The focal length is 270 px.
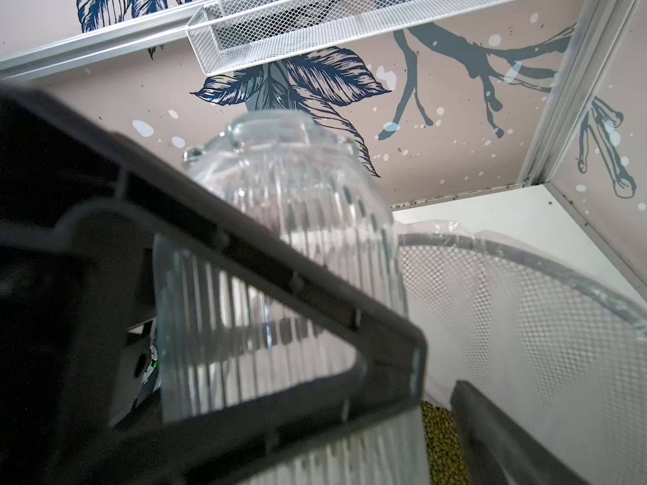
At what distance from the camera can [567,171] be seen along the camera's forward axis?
1.733ft

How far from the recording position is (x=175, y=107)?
1.532 feet

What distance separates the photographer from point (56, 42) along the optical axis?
1.265ft

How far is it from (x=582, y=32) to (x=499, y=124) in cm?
14.7

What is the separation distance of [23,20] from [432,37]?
1.966 ft

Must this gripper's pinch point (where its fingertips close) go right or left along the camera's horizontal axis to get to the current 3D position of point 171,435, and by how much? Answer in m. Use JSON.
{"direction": "left", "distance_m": 0.027}

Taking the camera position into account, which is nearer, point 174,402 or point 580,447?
point 174,402

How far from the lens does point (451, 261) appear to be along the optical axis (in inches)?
7.00

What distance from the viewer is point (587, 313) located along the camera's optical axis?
0.14 meters

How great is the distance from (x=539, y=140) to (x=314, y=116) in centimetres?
43.3

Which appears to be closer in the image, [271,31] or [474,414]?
[474,414]

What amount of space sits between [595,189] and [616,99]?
0.429 feet

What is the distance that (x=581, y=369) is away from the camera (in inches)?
6.19

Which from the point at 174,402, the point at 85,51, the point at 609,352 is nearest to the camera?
the point at 174,402

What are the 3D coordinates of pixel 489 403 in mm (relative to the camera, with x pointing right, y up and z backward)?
(49, -44, -82)

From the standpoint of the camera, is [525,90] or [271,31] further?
[525,90]

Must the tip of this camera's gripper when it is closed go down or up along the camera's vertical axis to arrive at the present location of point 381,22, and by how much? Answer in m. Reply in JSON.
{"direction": "up", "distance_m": 0.300}

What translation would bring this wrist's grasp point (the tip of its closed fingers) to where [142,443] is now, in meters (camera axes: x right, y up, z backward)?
(-0.031, 0.015, 0.046)

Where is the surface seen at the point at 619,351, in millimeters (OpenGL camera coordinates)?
(143, -50, -138)

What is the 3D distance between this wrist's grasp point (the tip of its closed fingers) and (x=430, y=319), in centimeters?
15.0

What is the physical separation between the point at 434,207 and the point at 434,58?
24.5 cm

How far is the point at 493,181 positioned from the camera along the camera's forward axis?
24.30 inches

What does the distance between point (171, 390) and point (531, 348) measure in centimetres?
20.8

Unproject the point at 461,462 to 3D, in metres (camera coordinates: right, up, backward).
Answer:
(0.145, -0.216, -0.294)

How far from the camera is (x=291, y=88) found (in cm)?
45.9

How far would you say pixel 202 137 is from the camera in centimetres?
50.8

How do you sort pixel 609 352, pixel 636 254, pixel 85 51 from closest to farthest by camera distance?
pixel 609 352 → pixel 85 51 → pixel 636 254
